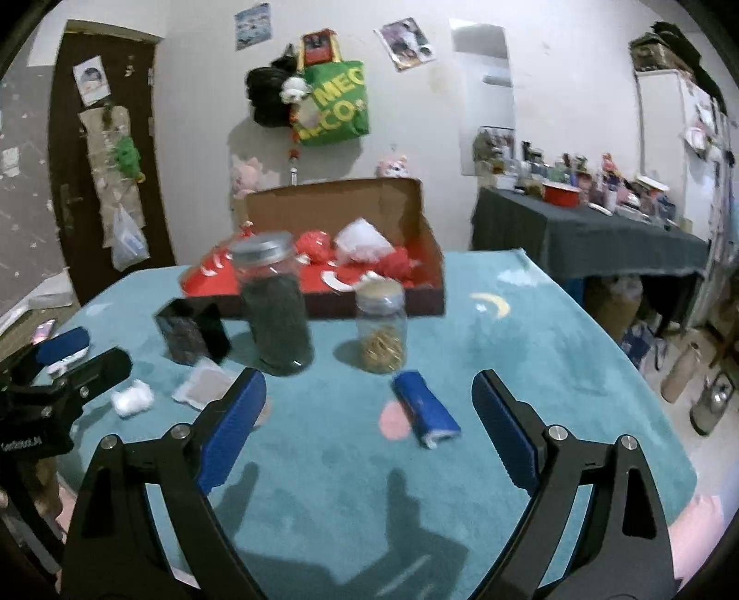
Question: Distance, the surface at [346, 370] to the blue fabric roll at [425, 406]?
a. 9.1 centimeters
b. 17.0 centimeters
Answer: a

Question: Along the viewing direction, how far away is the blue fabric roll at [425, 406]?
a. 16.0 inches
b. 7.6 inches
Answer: b

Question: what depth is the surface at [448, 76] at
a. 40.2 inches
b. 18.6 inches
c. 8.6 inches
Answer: a

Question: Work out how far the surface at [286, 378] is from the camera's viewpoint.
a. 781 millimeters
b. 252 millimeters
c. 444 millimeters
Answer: b

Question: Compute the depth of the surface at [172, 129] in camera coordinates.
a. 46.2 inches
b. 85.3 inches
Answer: a

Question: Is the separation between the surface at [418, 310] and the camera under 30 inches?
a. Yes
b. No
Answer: a

